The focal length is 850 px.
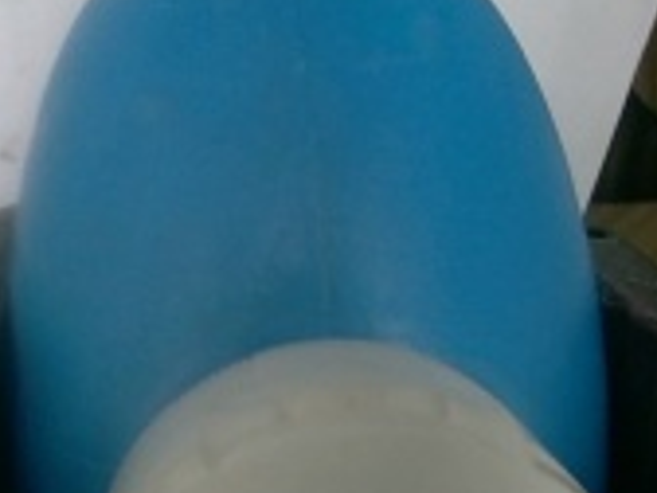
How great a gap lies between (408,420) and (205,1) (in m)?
0.050

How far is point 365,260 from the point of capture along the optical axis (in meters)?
0.079

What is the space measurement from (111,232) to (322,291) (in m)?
0.021

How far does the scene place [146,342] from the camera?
0.253 feet

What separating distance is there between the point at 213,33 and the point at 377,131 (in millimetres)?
20

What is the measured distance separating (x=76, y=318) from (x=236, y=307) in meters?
0.016

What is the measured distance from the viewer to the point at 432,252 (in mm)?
81

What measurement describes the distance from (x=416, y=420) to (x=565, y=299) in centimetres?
3.3

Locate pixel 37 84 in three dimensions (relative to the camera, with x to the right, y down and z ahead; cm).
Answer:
(-13.2, -7.3, 36.6)

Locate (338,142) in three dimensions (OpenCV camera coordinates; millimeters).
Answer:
(1, -10, 82)

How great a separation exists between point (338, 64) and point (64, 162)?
0.030 m

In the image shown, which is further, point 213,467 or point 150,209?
point 150,209

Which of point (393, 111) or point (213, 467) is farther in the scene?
point (393, 111)

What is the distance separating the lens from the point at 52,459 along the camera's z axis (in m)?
0.080

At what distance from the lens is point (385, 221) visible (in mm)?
81

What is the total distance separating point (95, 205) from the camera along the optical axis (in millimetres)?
82

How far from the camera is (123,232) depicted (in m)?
0.081

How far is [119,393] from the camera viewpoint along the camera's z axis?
3.03 inches

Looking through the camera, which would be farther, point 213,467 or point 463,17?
point 463,17

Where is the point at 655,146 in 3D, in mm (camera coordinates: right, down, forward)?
(205, -65, 579)

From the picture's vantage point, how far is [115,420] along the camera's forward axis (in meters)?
0.077
